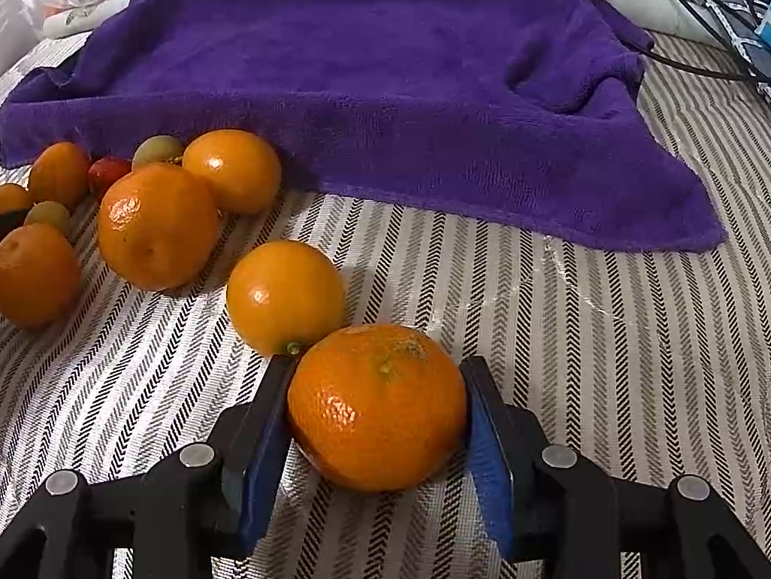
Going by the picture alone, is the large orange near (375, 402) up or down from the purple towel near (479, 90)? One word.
down
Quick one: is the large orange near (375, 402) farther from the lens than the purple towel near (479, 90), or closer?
closer
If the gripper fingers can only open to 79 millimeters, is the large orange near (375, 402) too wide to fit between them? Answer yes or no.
no
